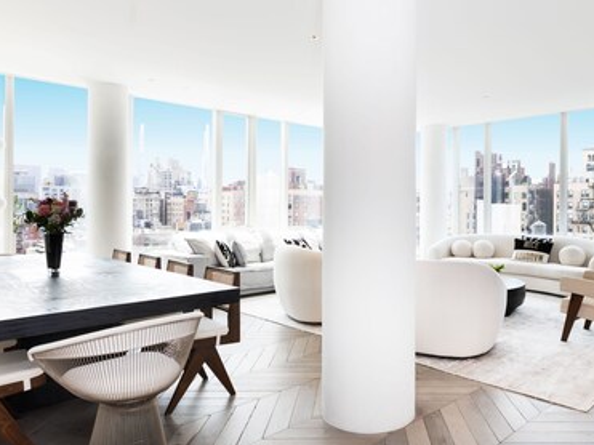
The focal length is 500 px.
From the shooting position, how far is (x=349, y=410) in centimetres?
264

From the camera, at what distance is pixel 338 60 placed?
8.38ft

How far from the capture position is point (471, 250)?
7336 millimetres

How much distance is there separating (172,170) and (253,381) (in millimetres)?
4687

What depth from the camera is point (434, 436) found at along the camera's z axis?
2.57 metres

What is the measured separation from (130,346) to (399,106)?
1667 millimetres

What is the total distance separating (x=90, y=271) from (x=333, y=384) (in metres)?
1.96

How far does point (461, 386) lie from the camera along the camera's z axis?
3.24 metres

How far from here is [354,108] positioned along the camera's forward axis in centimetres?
252

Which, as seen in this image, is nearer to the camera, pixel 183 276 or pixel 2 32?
pixel 183 276

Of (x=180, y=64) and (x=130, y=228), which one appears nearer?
(x=180, y=64)

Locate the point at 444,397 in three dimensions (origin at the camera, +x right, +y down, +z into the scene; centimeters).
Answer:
(93, 109, 306)

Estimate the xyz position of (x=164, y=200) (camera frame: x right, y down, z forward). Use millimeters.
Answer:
(-1871, -315, 7430)

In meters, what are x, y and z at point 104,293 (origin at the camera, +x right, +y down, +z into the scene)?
(-1.00, 0.37, 2.79)

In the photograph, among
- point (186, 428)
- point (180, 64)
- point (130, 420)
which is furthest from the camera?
point (180, 64)

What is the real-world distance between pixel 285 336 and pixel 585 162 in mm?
5472

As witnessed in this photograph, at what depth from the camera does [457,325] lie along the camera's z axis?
3751 millimetres

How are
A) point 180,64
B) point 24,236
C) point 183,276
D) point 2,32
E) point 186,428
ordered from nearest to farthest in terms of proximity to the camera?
point 186,428
point 183,276
point 2,32
point 180,64
point 24,236

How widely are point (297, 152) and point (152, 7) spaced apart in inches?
203

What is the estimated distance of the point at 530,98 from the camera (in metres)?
6.22

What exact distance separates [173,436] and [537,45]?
4102 mm

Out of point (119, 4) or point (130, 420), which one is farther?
point (119, 4)

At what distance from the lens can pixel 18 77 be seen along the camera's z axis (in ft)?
20.2
